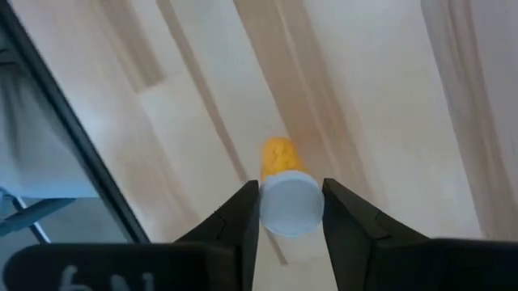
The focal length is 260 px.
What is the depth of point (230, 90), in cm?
16.5
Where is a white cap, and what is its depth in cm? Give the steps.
Position in the image: (292, 196)
Opposite edges: (292, 170), (292, 236)
Size in pixels = 236 - 170 = 66 px
Real size ≈ 2.7 cm
Distance = focal length * real size / size in pixels = 260 * 2.7 / 66 = 10.6 cm
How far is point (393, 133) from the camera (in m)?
0.155
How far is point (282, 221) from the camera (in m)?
0.103
